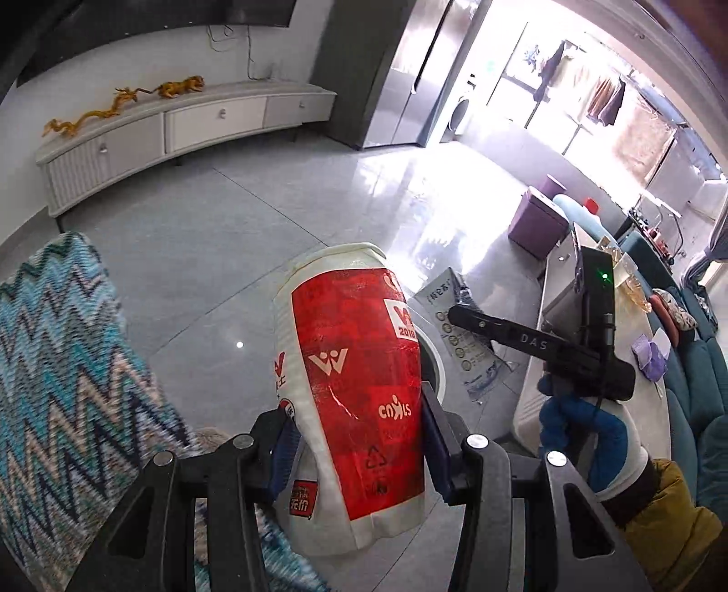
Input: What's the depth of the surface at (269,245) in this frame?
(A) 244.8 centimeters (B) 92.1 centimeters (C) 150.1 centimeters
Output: (B)
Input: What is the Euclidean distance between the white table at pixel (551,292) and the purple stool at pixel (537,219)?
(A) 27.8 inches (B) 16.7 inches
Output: (A)
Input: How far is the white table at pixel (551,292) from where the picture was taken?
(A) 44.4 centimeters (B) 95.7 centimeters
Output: (B)
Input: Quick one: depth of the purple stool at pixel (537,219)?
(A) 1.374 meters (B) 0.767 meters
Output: (A)
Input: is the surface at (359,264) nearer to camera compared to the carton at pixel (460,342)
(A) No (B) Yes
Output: (B)
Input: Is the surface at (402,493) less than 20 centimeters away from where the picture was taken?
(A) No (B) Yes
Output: (B)
